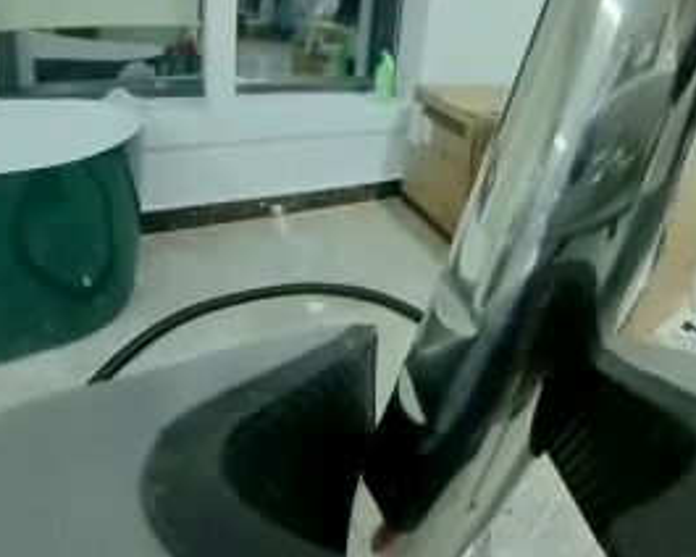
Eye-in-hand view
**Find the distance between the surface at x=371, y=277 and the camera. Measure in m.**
1.328 meters

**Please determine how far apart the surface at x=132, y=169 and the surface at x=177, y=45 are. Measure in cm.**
78.1 centimeters

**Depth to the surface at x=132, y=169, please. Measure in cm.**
101.4 centimeters

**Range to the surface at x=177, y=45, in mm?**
1439 millimeters

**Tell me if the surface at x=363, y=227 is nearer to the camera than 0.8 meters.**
no

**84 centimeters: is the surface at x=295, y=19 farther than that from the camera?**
yes

